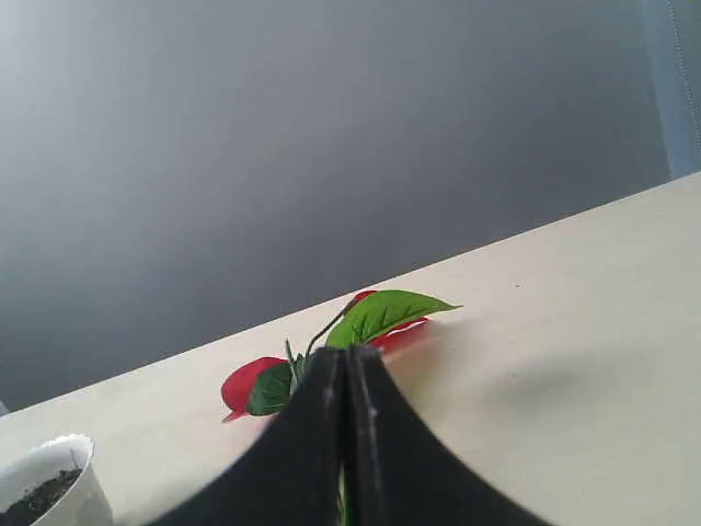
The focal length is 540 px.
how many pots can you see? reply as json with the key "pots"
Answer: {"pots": 1}
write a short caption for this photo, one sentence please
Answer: a dark gripper hovers near some red petals and leaves lying on a pale tabletop.
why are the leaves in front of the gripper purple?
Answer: they're green, not purple
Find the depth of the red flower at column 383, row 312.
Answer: 447 millimeters.
